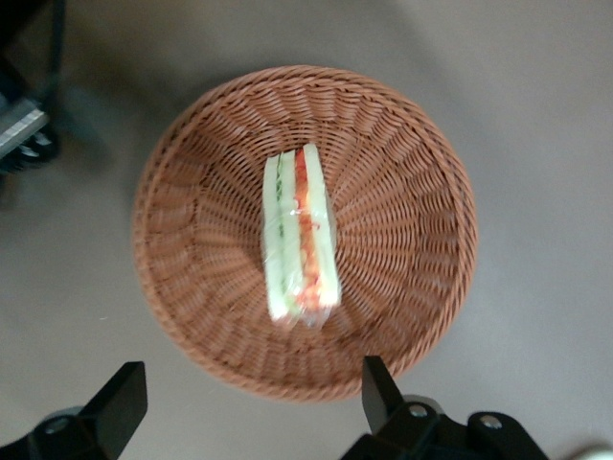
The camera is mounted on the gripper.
1. Does pixel (333, 152) appear closer to the camera than pixel (541, 445) in this picture?
Yes
2. So how far away from us is pixel (291, 291) in this picture?
0.250 m
3. Tell me the distance between pixel (333, 152) and pixel (598, 29).
0.259 m
4. Pixel (124, 278) is less than 0.9 m from camera, true?
Yes
5. Find the depth of pixel (280, 258).
0.260 m
6. From the camera, how far is pixel (510, 91)?
0.342 m
7. Work out how far pixel (598, 29) is from the camera's viewpoint.
0.332 m
